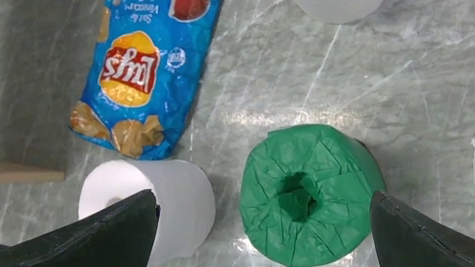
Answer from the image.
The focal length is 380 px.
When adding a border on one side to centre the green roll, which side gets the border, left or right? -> right
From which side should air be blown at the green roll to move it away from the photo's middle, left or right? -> left
